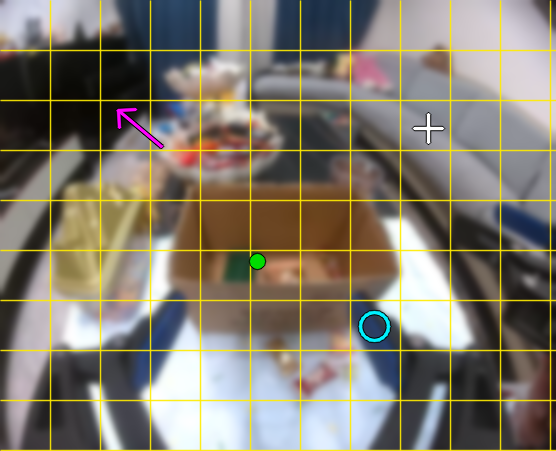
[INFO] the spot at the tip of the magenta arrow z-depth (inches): 54
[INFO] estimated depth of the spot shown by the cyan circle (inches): 3
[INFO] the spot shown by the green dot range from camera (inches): 15
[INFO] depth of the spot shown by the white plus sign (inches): 47
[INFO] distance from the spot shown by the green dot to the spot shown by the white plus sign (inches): 59
